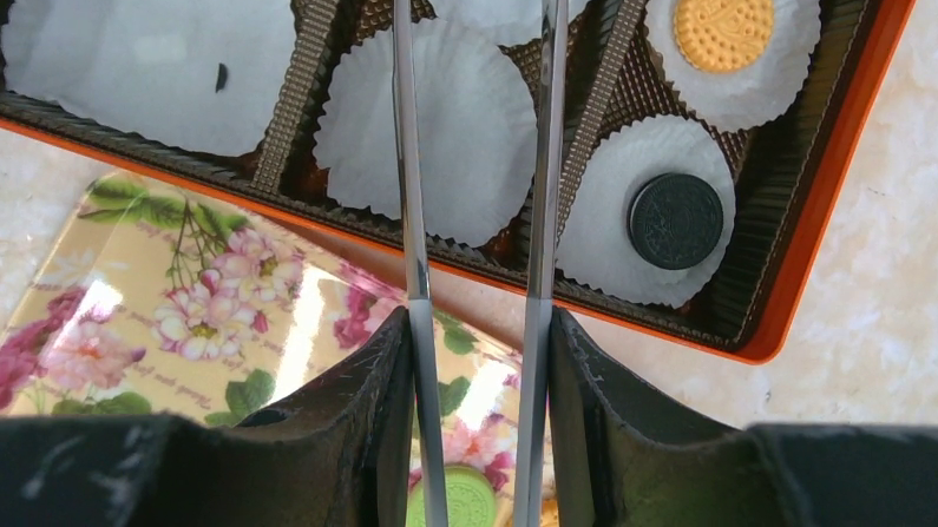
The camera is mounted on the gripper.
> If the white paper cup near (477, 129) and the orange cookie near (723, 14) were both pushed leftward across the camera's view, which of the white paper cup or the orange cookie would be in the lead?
The white paper cup
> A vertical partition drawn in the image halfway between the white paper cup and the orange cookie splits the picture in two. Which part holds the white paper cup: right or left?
Left
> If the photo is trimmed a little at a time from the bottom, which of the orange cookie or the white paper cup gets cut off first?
The white paper cup
